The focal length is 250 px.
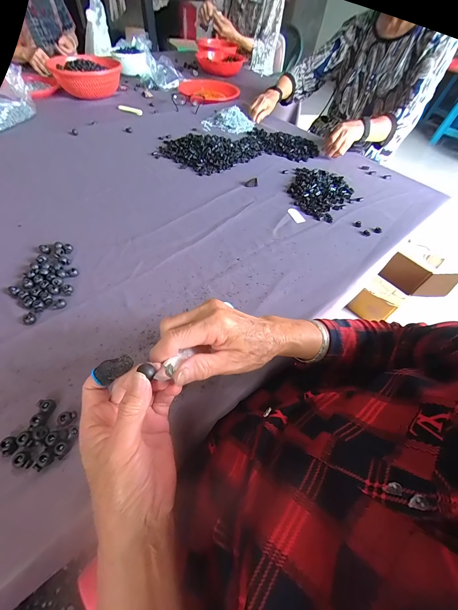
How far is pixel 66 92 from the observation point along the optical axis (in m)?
0.978

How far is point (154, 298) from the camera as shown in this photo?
429 millimetres

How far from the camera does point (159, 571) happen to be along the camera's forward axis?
185 mm

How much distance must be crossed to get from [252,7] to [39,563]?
2035 mm

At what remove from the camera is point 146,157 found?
2.390ft

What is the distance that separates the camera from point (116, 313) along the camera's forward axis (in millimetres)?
405

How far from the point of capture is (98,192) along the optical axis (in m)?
0.746

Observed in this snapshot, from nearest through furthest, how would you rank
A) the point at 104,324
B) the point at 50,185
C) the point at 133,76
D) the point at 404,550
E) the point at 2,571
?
1. the point at 404,550
2. the point at 2,571
3. the point at 104,324
4. the point at 50,185
5. the point at 133,76

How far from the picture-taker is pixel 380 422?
20.6 centimetres

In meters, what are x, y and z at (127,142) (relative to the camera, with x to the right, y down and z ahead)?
(-0.306, -0.491, 0.771)

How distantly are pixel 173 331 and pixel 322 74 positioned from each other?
1.293 metres

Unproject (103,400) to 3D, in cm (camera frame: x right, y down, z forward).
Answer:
(-11.2, 8.5, 22.6)

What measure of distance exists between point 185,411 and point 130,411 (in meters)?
0.126

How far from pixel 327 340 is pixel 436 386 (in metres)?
0.112

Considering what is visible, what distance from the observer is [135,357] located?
36.6cm

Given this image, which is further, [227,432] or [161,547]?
[227,432]

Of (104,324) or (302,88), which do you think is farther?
(302,88)

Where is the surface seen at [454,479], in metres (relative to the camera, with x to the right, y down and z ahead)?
(0.128, 0.099, 0.145)

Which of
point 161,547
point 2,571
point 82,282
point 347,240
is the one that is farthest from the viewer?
point 347,240

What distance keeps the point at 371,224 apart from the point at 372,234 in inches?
1.14

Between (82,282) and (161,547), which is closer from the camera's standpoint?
(161,547)

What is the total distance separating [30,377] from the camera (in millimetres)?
337

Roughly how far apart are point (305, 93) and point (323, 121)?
151 mm
